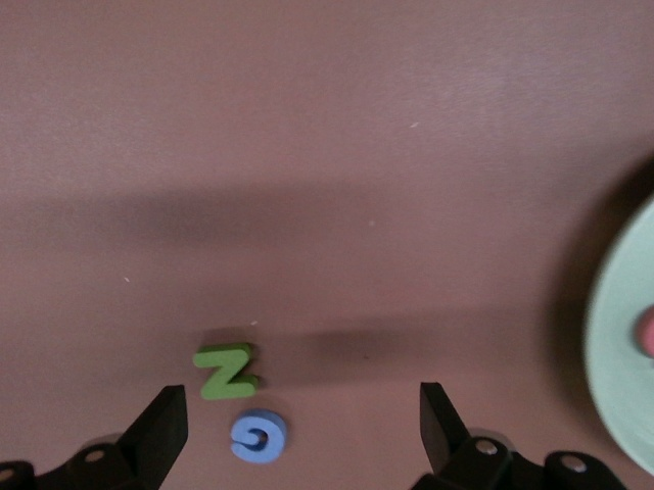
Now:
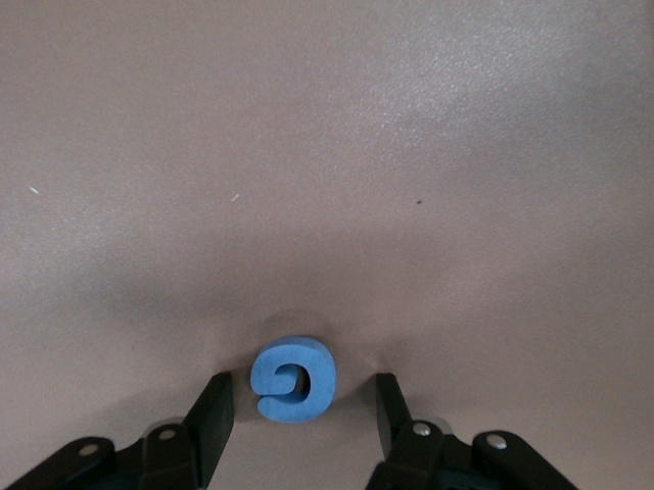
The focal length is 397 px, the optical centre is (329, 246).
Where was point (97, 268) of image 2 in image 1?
[152, 336]
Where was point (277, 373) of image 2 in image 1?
[249, 431]
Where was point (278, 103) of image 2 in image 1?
[296, 275]
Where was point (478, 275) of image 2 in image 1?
[390, 408]
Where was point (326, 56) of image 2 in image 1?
[334, 257]
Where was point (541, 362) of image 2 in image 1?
[413, 467]
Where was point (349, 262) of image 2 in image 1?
[313, 378]
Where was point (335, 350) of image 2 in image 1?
[289, 425]
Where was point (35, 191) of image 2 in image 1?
[125, 279]
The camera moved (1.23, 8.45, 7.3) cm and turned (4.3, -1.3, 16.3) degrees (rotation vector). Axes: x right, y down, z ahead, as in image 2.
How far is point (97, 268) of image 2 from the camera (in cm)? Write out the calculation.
Same point in image 1: (152, 336)
Lens distortion: small
Corrected for the turn = (152, 336) rotated by (-4.3, 1.3, -16.3) degrees = (195, 413)
Disparity in y = 413 - 268 = 145 px
Pixels from centre = 413 - 246 = 167 px
Depth = (focal length × move down - pixels from centre × move ahead) / disparity = (397 × 8.45 - 167 × 7.3) / 145 = (3354.65 - 1219.1) / 145 = 2135.55 / 145 = 14.7 cm
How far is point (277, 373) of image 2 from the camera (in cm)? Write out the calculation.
Same point in image 1: (249, 431)
Lens distortion: small
Corrected for the turn = (249, 431) rotated by (-4.3, 1.3, -16.3) degrees = (317, 482)
Disparity in y = 482 - 373 = 109 px
Pixels from centre = 482 - 246 = 236 px
Depth = (focal length × move down - pixels from centre × move ahead) / disparity = (397 × 8.45 - 236 × 7.3) / 109 = (3354.65 - 1722.8) / 109 = 1631.85 / 109 = 15.0 cm
